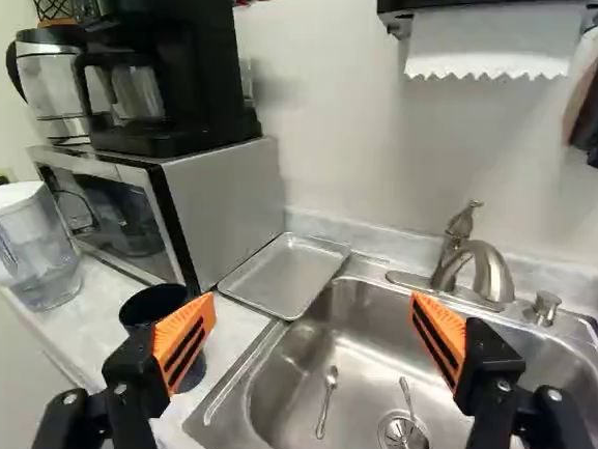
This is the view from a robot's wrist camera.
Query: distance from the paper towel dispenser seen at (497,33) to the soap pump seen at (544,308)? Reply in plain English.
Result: The paper towel dispenser seen at (497,33) and the soap pump seen at (544,308) are 50.9 centimeters apart.
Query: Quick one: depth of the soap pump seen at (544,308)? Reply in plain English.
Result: From the lens, the soap pump seen at (544,308) is about 46.4 centimeters away.
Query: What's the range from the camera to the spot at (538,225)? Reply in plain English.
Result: The spot at (538,225) has a depth from the camera of 52.2 centimeters.
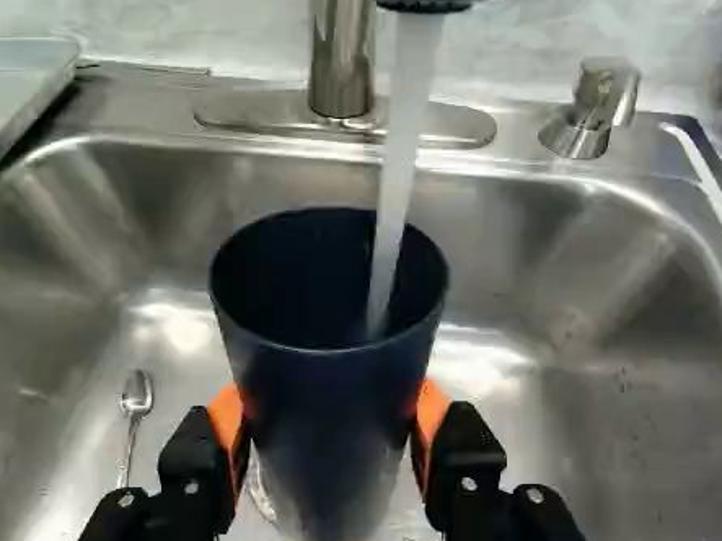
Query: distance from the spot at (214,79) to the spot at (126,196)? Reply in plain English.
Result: The spot at (214,79) and the spot at (126,196) are 14.4 centimeters apart.
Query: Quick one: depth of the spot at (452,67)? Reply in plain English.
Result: From the lens, the spot at (452,67) is about 39.4 centimeters away.
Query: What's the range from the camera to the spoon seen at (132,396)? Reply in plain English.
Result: The spoon seen at (132,396) has a depth from the camera of 38.3 centimeters.
